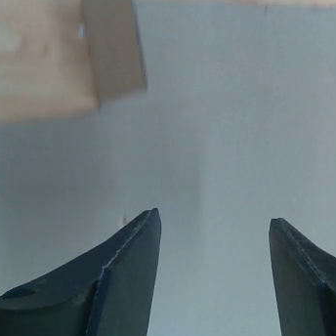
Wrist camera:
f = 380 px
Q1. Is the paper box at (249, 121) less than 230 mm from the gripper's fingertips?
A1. Yes

